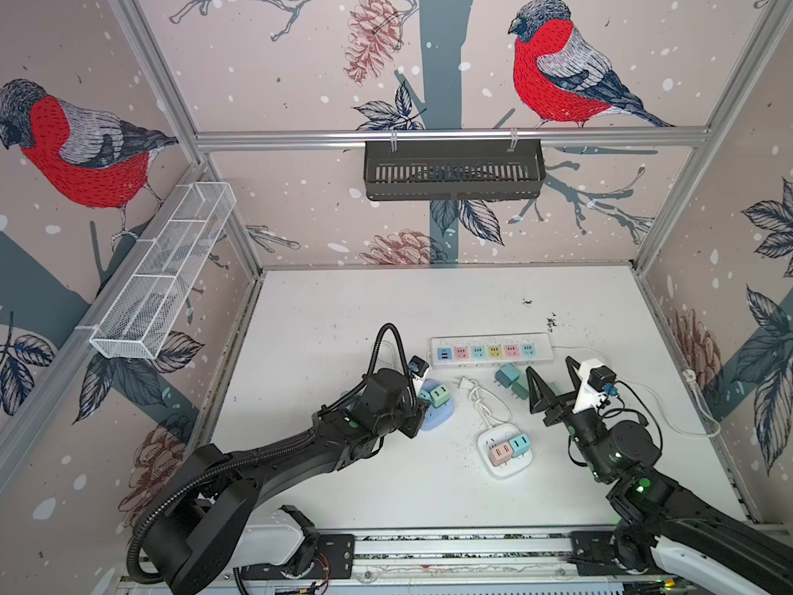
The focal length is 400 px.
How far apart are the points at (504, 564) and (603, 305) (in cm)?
71.1
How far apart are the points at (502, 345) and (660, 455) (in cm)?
48.5
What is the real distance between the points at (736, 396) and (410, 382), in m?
0.722
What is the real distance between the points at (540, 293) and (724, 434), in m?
0.539
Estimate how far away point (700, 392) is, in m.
1.011
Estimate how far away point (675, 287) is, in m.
1.104
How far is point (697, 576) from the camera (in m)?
0.582
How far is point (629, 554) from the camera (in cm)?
65.2
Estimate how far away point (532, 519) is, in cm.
79.4
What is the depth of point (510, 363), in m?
0.990
